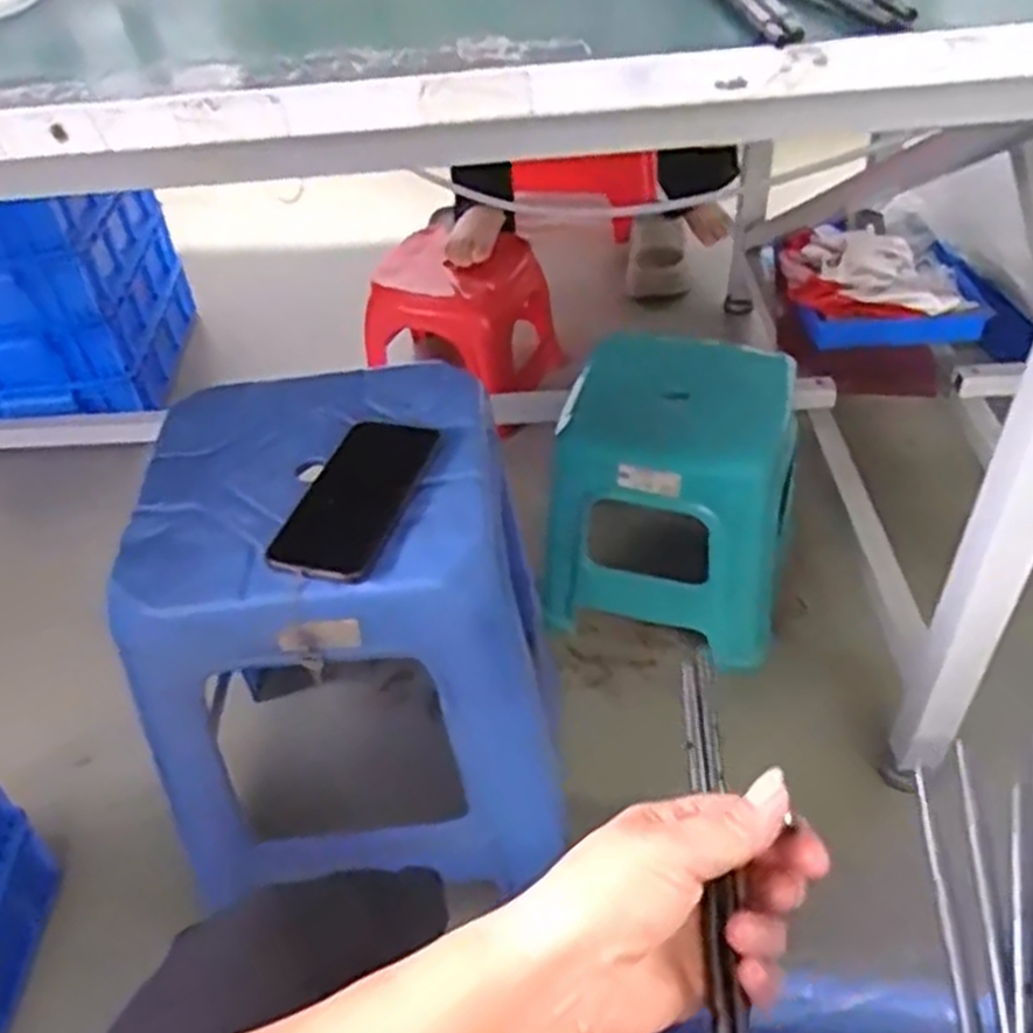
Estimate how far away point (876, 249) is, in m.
1.219
